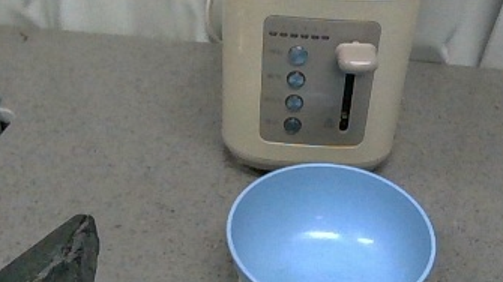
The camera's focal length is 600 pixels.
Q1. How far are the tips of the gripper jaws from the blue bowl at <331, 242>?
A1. 35.3 cm

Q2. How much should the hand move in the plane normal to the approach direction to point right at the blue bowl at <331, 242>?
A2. right 2.5 cm, down 23.1 cm

